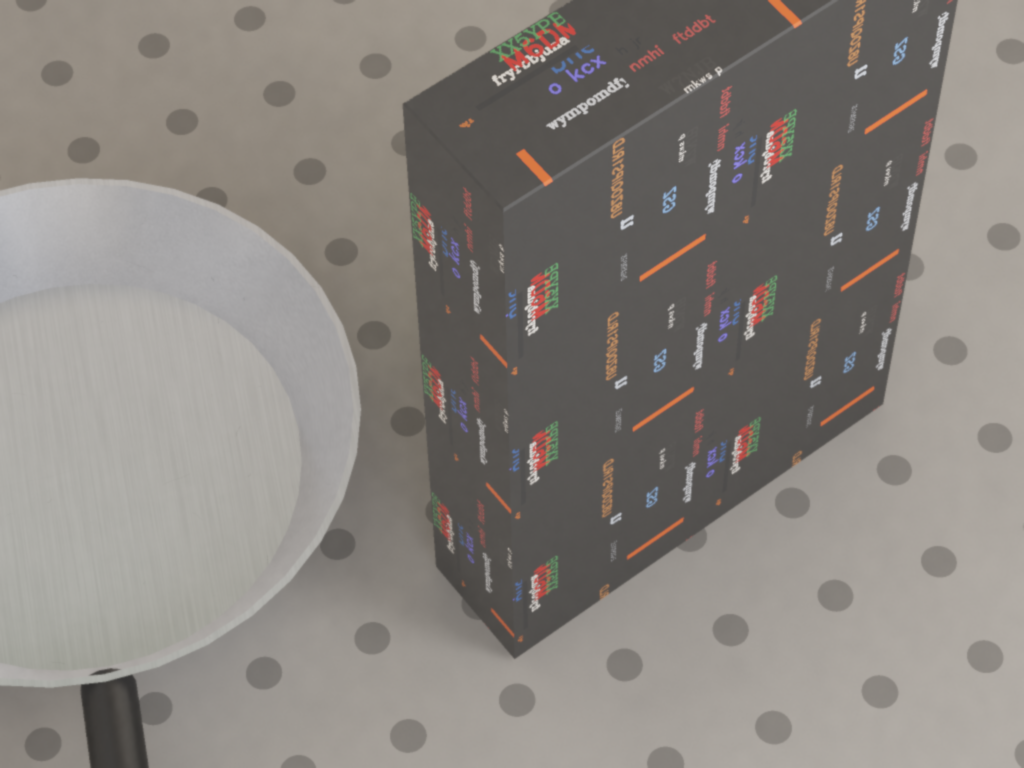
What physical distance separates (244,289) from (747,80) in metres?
0.359

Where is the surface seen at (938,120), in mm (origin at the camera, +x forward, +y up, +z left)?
(1334, 119, -192)

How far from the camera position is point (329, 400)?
4.027 ft

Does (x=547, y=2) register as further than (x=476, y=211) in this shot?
Yes

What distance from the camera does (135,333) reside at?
4.183ft

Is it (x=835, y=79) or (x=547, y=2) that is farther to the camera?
(x=547, y=2)

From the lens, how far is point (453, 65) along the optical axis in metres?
1.353

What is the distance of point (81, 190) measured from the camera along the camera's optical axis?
126.7 centimetres

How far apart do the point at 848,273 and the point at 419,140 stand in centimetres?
24.2

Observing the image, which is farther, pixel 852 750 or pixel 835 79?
pixel 852 750

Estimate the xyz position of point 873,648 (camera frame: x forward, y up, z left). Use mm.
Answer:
(1197, -107, -146)

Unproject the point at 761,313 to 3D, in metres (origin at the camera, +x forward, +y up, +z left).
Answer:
(1.107, 0.026, -0.093)

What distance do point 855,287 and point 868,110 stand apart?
0.397 ft

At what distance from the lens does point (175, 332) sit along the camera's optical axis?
4.183 ft

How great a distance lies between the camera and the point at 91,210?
1272 mm

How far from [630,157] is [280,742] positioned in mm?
338

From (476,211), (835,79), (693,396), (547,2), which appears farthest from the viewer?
(547,2)

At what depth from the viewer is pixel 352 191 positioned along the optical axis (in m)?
1.317

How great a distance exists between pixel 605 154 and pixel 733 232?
11.4cm

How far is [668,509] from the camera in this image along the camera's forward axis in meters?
1.186

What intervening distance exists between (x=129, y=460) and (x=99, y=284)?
0.090 m

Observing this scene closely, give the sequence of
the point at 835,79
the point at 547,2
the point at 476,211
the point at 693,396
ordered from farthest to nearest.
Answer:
the point at 547,2 → the point at 693,396 → the point at 835,79 → the point at 476,211

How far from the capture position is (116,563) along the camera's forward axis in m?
1.217
